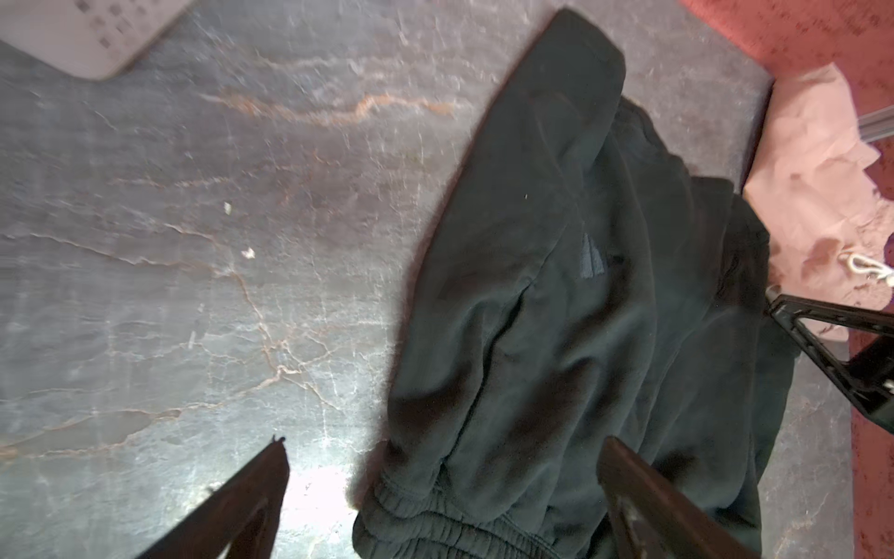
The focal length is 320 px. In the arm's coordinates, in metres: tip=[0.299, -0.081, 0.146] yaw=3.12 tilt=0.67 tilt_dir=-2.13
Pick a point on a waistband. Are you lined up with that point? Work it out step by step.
Waistband: pixel (436, 528)
Going straight down, the gripper lands at: (365, 374)
Offset right in the picture ~ 0.049 m
Offset up in the picture ~ -0.100 m
Picture right, in the arm's axes = (cos(yaw), sin(yaw)) = (cos(3.12), sin(3.12)) = (-1.000, 0.022)
Picture up, in the arm's axes = (-sin(yaw), cos(yaw)) = (-0.022, -1.000)
Move = offset right * picture right + offset up * picture up = 0.049 * (-1.000, 0.022) + (-0.100) * (-0.022, -1.000) = (-0.047, 0.101) m
New position = tip + move = (0.299, -0.081) + (-0.047, 0.101) = (0.252, 0.020) m
Distance to move = sqrt((-0.047)**2 + 0.101**2) = 0.111 m
Lined up (within 0.02 m)? 0.111 >= 0.02, so no
